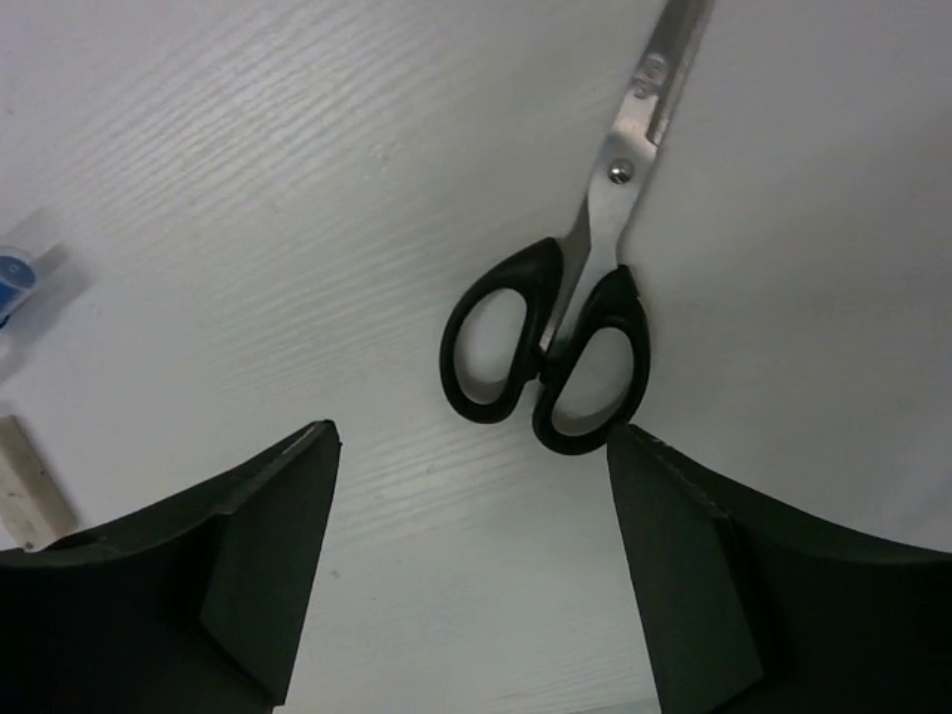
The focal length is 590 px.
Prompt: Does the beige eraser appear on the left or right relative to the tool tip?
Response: left

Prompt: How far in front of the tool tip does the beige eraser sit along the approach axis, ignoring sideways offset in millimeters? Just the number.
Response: 18

